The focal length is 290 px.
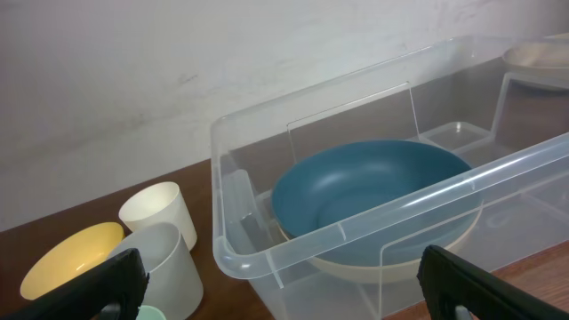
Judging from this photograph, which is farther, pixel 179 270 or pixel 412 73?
pixel 412 73

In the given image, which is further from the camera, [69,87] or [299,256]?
[69,87]

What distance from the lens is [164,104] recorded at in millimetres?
558

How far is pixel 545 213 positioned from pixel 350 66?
0.46 m

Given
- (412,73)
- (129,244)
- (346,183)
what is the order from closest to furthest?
(129,244), (346,183), (412,73)

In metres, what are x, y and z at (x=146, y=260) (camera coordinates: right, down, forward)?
(-0.149, 0.106, 0.307)

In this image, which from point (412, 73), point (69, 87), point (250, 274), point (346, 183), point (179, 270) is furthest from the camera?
point (69, 87)

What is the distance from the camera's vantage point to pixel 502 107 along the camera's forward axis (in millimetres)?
378

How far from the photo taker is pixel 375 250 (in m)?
0.19

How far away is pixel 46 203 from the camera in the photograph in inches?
23.25

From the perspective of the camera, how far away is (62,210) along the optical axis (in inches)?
23.72

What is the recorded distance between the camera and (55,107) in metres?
0.52

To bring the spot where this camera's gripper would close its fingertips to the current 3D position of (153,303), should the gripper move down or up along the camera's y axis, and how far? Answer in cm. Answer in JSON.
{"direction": "down", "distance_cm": 9.3}

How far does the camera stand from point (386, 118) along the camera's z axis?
0.43m

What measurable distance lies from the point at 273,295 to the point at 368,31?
0.56 metres

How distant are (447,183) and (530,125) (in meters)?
0.28

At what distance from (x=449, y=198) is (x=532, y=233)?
141mm

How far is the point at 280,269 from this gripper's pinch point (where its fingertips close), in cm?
8.0

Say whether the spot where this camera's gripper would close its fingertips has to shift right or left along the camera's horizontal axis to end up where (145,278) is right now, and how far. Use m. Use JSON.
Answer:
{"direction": "left", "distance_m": 0.047}

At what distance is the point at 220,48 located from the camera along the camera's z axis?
538 mm

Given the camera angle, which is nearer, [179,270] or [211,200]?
[179,270]

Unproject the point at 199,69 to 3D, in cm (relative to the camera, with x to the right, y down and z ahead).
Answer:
(-16.3, -17.3, 54.6)

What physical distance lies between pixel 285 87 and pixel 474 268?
21.78 inches

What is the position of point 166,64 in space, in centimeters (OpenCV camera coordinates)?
(-22.0, -17.8, 53.1)

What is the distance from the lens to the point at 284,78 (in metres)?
0.59

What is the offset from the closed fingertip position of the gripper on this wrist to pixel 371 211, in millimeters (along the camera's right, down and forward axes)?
(49, -5, 66)

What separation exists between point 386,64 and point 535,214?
0.835ft
